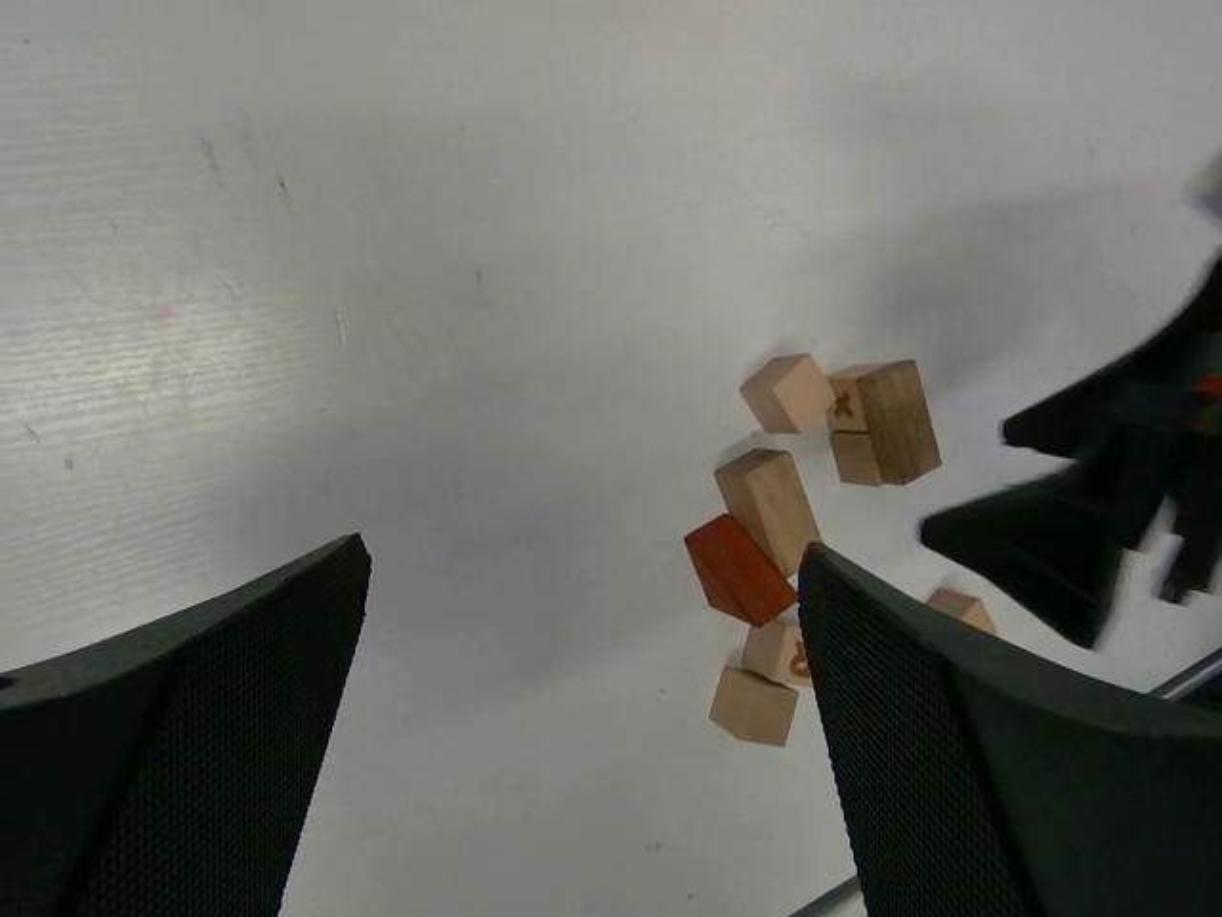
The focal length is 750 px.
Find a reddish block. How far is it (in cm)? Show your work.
Pixel: (745, 587)
Edge pixels: (696, 531), (772, 620)
Size in pixels = √((772 − 696)² + (620 − 531)²) = 117 px
True size ≈ 5.8 cm
Depth = focal length × true size / size in pixels = 750 × 5.8 / 117 = 37.2 cm
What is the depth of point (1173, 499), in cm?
24.7
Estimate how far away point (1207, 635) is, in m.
0.591
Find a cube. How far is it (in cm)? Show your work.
Pixel: (753, 707)
Edge pixels: (714, 695), (790, 721)
Size in pixels = √((790 − 714)² + (721 − 695)²) = 80 px
True size ≈ 4.1 cm
Depth = focal length × true size / size in pixels = 750 × 4.1 / 80 = 38.4 cm
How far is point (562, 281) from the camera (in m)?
0.350
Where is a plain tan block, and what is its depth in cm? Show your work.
Pixel: (760, 482)
Edge pixels: (742, 524), (806, 499)
Size in pixels = √((806 − 742)² + (524 − 499)²) = 69 px
True size ≈ 3.5 cm
Depth = focal length × true size / size in pixels = 750 × 3.5 / 69 = 38.0 cm
